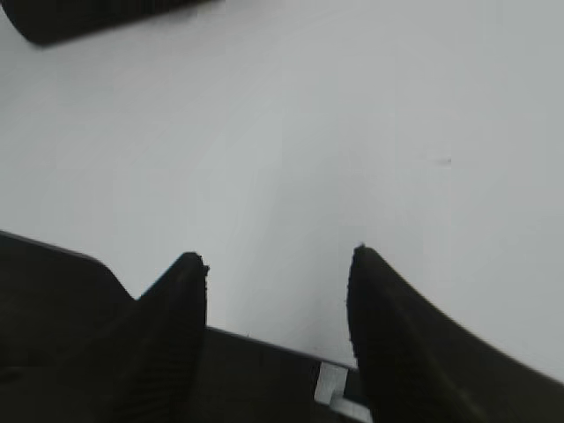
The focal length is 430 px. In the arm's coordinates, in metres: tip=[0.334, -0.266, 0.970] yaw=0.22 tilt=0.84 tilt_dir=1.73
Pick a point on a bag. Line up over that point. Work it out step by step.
Bag: at (89, 18)
Spot straight below the gripper: (255, 345)
Offset right in the image ~ -0.141 m
Offset up in the image ~ 0.255 m
Image right, in the arm's axes = (cos(yaw), sin(yaw)) = (cos(0.22), sin(0.22)) = (0.976, 0.218)
Image up, in the arm's axes = (-sin(yaw), cos(yaw)) = (-0.218, 0.976)
Move = offset right * image right + offset up * image up = -0.141 * (0.976, 0.218) + 0.255 * (-0.218, 0.976) = (-0.193, 0.218) m
New position = tip + move = (0.334, -0.266) + (-0.193, 0.218) = (0.141, -0.048) m
Length of the move = sqrt((-0.193)**2 + 0.218**2) = 0.291 m
Lined up before the move (within 0.02 m)? 0.291 >= 0.02, so no
